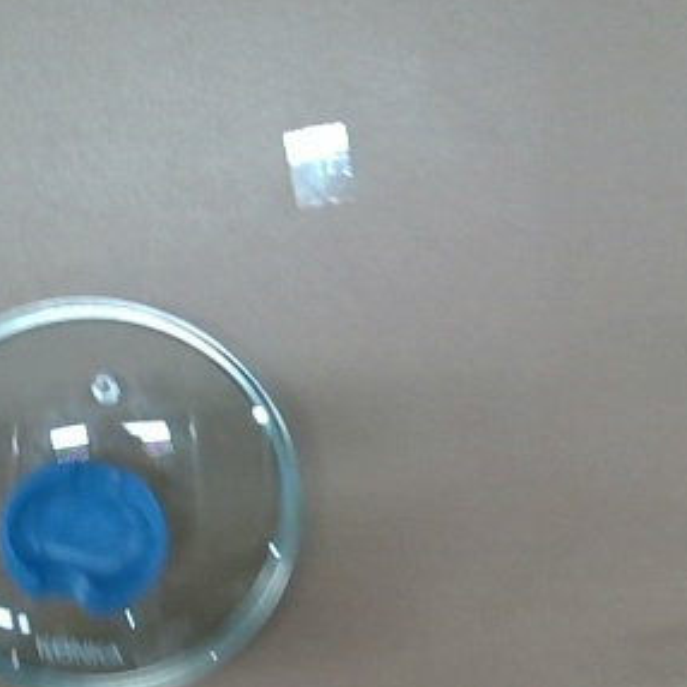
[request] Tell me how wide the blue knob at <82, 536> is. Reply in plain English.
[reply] My estimate is 6.2cm.
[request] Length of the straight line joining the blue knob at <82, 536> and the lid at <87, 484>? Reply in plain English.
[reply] Best guess: 2.0cm.
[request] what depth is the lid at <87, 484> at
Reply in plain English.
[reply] Looks like 34.8cm.
